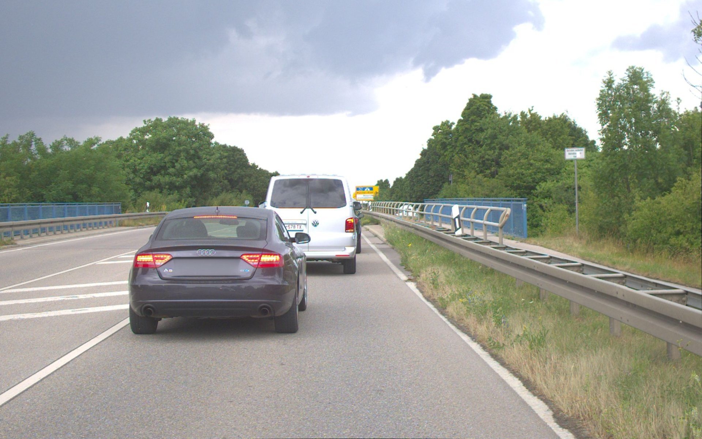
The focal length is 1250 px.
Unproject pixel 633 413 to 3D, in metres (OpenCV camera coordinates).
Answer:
(1.57, 1.09, 6.91)

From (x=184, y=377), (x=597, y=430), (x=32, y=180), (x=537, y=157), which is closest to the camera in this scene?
(x=597, y=430)

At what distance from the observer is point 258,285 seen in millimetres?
12677

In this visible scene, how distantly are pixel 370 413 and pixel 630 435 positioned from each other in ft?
7.03

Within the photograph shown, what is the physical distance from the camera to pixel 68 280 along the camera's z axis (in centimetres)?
2268

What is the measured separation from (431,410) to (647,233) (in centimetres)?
2068

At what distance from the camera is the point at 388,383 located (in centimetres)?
1023

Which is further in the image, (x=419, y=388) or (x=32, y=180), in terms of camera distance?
(x=32, y=180)

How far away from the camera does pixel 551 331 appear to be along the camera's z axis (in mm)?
12031

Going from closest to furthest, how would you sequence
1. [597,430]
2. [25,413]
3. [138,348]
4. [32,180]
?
1. [597,430]
2. [25,413]
3. [138,348]
4. [32,180]

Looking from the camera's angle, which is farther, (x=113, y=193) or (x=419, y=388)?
(x=113, y=193)

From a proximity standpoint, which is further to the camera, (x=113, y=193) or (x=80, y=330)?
(x=113, y=193)

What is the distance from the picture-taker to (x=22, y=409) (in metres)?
9.08

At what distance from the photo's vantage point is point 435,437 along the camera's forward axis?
26.1 feet

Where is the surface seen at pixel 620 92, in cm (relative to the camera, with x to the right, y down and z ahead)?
(734, -329, 3386)

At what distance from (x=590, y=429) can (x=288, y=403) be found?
2337mm

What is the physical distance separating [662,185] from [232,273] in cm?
2125

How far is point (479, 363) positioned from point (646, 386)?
9.60 feet

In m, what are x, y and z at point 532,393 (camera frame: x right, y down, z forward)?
(1.41, 1.36, 9.57)

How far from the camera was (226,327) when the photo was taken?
13.5 m

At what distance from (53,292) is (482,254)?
6901 mm

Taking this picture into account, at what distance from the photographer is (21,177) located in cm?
6349

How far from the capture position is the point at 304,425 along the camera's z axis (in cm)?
831
